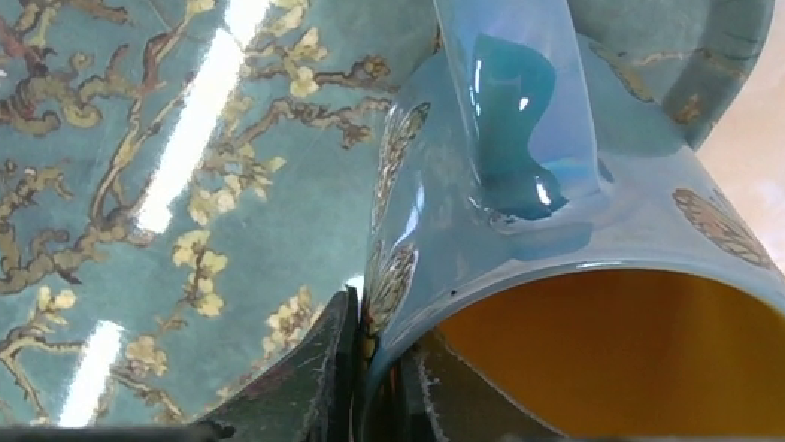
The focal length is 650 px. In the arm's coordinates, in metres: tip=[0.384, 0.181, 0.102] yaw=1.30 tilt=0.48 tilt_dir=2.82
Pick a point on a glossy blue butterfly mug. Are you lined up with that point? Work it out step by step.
Glossy blue butterfly mug: at (564, 248)
Spot straight below the gripper: (378, 305)
Error right in the picture ≈ 0.028 m
Error up in the picture ≈ 0.035 m
Picture right, in the arm's axes = (cos(yaw), sin(yaw)) = (cos(1.30), sin(1.30)) = (0.267, 0.964)
Picture up, in the arm's axes = (-sin(yaw), cos(yaw)) = (-0.964, 0.267)
Move = error right · picture right + error up · picture up = 0.028 · (0.267, 0.964) + 0.035 · (-0.964, 0.267) = (-0.026, 0.036) m
New position = tip + move = (0.384, 0.181) + (-0.026, 0.036) = (0.358, 0.217) m
Length of the move = √((-0.026)² + 0.036²) = 0.044 m
Lined up (within 0.02 m)? 0.044 ≥ 0.02, so no
